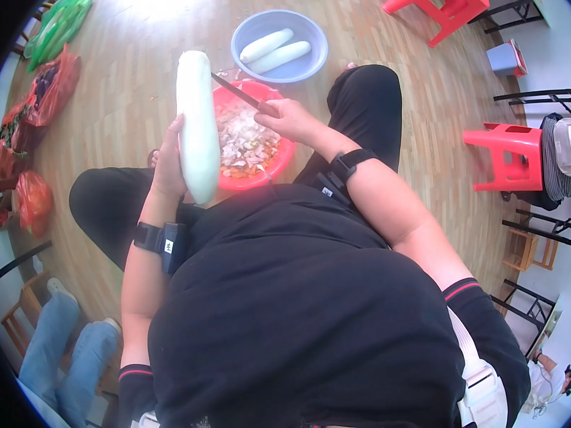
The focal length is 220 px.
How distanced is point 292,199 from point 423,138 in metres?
0.855

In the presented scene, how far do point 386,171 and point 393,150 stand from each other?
0.105 meters

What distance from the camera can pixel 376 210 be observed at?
27.7 centimetres

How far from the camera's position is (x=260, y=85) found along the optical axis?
0.572m

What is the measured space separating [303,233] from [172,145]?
0.686ft

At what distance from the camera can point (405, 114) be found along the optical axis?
0.761m

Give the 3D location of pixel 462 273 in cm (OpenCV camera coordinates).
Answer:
(19.3, 6.8, 17.6)

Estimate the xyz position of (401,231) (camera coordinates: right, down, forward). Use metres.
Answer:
(0.153, 0.025, 0.261)

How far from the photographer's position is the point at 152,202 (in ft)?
0.889

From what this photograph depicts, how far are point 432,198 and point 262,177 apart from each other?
0.784 metres

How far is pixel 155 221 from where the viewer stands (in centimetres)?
26.8

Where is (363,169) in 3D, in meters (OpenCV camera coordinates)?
(0.104, -0.061, 0.280)

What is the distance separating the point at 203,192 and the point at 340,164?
0.655ft

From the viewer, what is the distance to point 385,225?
27.6 centimetres

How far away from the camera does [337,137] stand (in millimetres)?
297

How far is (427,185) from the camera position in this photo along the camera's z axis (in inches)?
33.09

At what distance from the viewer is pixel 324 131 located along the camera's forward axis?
30.3 centimetres
